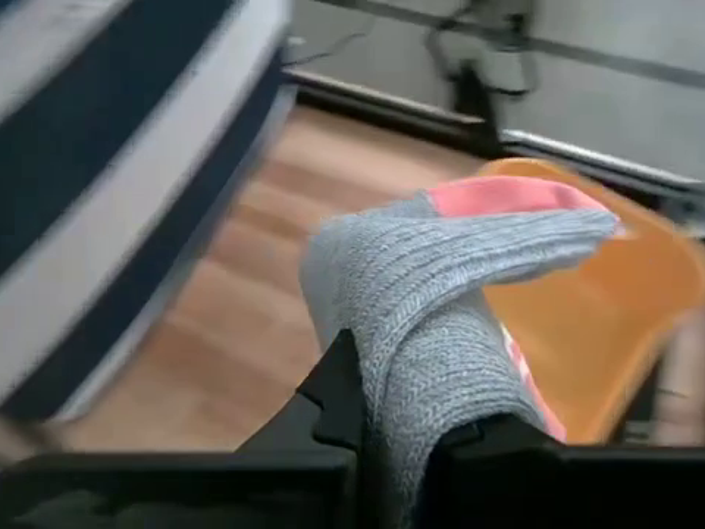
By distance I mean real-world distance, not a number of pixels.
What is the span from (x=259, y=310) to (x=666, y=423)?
0.286m

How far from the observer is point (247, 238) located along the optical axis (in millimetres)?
401

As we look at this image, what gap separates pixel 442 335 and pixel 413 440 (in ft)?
0.074

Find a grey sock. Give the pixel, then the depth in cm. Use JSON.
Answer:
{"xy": [444, 300], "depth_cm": 8.9}

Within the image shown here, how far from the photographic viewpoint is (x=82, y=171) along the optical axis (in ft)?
0.710

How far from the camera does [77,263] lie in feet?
0.805

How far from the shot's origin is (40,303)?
0.777ft

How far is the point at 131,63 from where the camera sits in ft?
0.700

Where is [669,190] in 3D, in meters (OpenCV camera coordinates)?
(0.253, -0.059, 0.392)

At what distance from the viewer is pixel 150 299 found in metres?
0.334

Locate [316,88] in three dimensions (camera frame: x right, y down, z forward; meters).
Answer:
(-0.035, -0.170, 0.461)

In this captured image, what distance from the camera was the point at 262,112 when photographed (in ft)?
1.219

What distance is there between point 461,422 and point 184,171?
27.6 cm

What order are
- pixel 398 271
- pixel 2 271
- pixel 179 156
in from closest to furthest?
pixel 398 271 → pixel 2 271 → pixel 179 156

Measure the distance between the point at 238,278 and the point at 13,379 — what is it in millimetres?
171

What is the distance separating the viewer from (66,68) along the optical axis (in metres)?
0.182

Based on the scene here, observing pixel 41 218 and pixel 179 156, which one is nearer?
pixel 41 218
